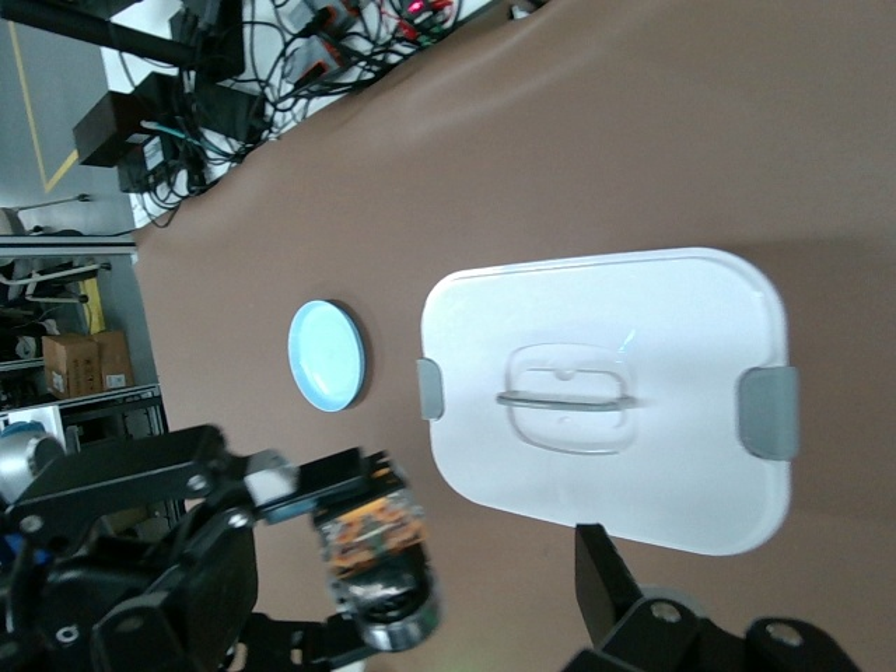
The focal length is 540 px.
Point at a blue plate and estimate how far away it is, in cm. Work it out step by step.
Pixel: (325, 346)
Edge pixels: (326, 301), (326, 410)
Apparent size = 410 - 301 = 109 px
Real size ≈ 18.4 cm
Depth = focal length * real size / apparent size = 540 * 18.4 / 109 = 91.2 cm
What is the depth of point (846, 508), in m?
0.484
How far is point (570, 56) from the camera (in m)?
0.584
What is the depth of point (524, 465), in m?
0.514
